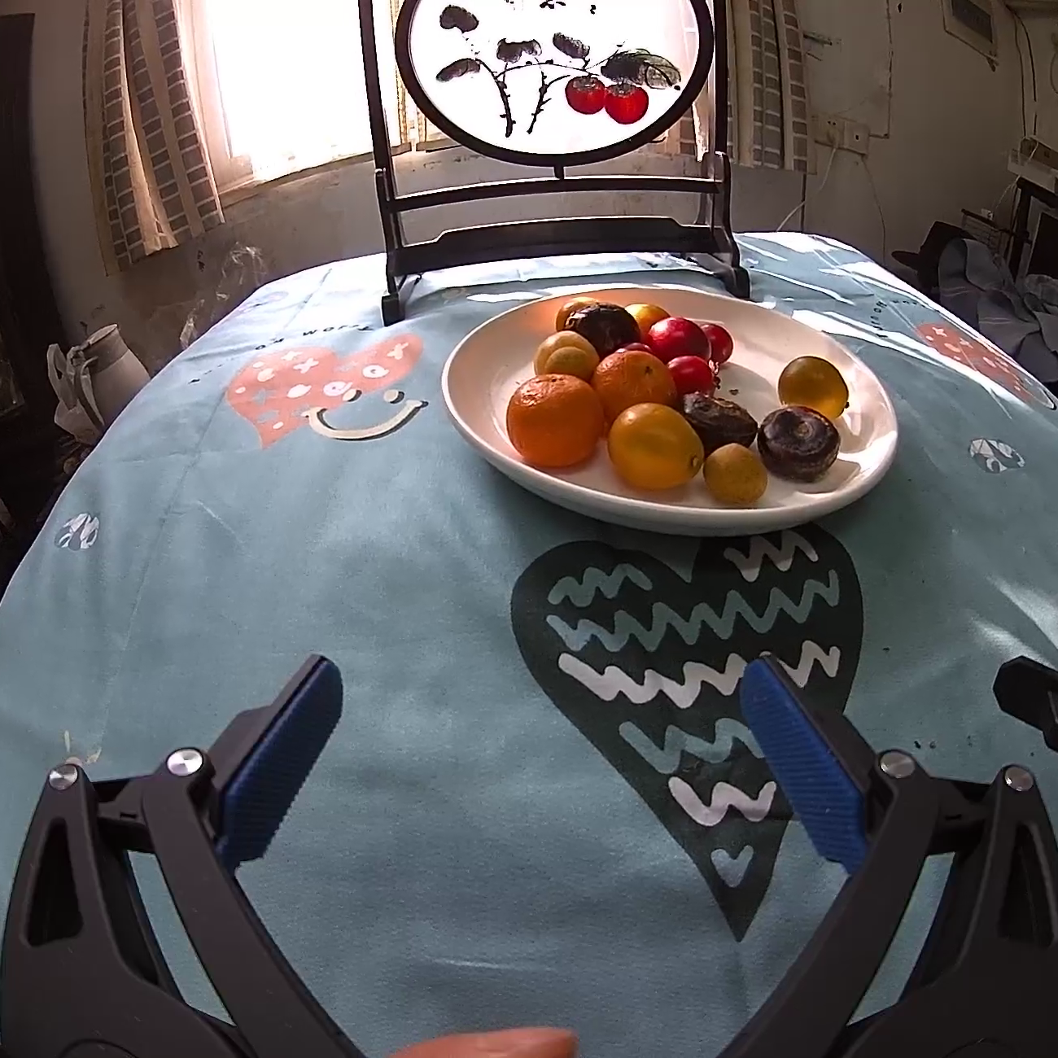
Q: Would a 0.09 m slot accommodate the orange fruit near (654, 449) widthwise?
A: yes
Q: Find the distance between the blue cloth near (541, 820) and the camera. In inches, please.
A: Approximately 5.2 in.
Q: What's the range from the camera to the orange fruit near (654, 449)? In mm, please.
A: Around 204 mm.
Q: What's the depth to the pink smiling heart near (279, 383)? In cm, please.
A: Close to 32.8 cm.
